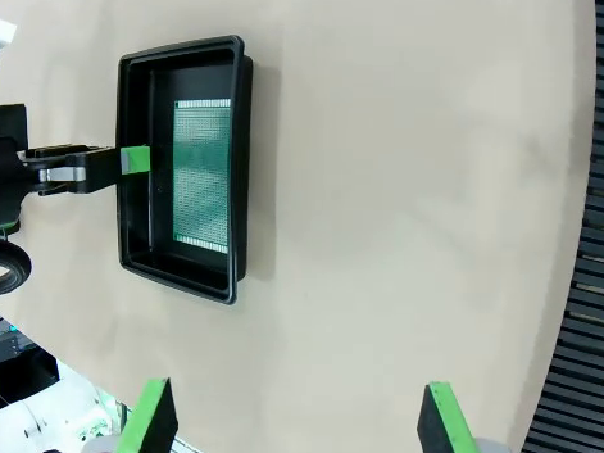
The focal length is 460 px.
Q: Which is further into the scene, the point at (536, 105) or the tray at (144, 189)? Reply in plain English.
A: It's the tray at (144, 189).
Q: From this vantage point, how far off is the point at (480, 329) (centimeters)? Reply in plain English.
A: About 25.4 cm from the camera.
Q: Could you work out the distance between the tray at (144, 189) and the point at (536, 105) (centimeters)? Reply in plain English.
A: They're about 31.6 cm apart.
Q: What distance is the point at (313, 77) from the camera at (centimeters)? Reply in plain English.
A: Maybe 29.2 cm.
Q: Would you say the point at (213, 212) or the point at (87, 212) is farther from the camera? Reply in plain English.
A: It would be the point at (87, 212).
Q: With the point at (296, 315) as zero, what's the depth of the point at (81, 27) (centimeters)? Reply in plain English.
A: Roughly 10.6 cm farther from the camera.
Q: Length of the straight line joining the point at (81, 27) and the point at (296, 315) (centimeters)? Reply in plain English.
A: Straight line: 38.8 cm.
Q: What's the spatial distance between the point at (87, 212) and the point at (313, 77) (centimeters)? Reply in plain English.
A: About 31.5 cm apart.
